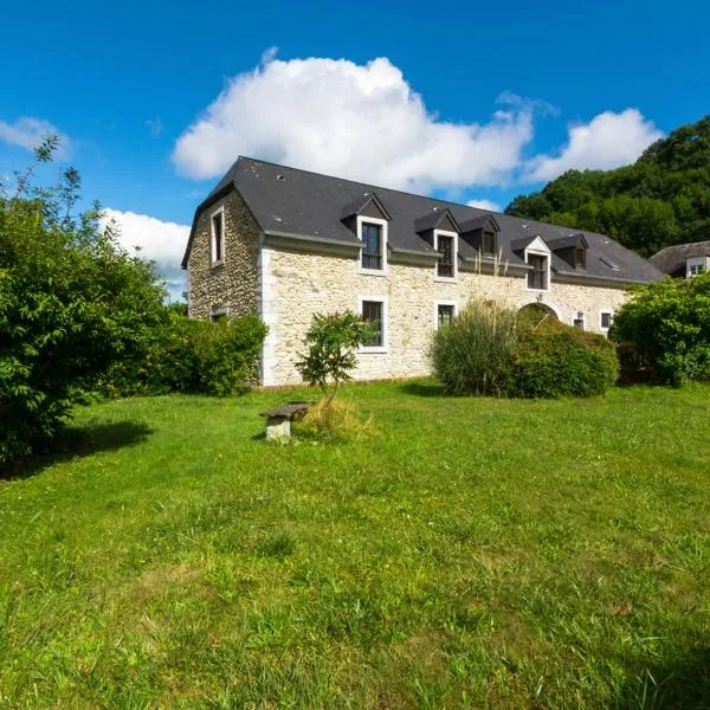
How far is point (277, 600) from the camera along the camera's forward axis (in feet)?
8.00

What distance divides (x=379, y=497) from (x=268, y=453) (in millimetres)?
1883

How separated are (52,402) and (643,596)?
208 inches

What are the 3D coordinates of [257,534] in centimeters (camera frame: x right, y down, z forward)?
(-65, 120, 322)

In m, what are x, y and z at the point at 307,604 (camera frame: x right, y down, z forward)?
(-0.24, 1.24, 2.41)

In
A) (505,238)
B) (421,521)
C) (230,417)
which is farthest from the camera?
(505,238)

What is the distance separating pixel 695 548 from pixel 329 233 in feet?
40.8

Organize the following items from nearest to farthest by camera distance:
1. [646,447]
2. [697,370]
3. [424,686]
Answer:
[424,686], [646,447], [697,370]

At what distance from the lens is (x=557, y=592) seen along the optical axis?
7.98 ft

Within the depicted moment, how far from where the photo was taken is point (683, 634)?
2.06 m

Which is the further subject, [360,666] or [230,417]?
[230,417]

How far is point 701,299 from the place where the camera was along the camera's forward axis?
11.0m

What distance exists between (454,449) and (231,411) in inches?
192

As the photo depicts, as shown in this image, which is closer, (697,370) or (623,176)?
(697,370)

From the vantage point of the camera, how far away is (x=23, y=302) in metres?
4.46

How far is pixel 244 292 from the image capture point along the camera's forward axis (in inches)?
550

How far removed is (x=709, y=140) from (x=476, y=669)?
52.1m

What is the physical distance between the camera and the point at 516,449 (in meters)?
5.46

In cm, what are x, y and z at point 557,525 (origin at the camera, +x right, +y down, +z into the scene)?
(137, 116, 326)

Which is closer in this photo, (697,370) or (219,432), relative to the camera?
(219,432)

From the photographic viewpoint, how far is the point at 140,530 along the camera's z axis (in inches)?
133

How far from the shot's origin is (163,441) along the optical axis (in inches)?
243

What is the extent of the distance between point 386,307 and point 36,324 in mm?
11590
